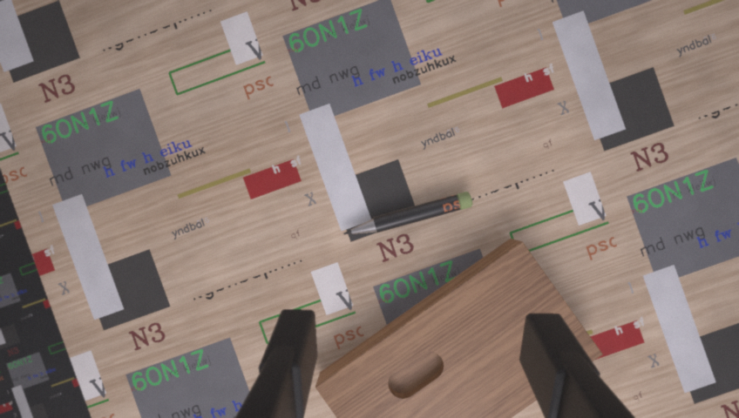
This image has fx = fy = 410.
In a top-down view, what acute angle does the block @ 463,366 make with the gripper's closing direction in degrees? 36
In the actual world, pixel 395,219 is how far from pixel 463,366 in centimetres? 10.5
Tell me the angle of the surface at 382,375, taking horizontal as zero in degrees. 0
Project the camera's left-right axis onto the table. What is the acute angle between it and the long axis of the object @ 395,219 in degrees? 15
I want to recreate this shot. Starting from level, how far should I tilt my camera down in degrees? 89
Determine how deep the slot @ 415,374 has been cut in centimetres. 0.8
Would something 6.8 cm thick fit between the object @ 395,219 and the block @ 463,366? No
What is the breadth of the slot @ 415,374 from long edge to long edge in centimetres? 2.0
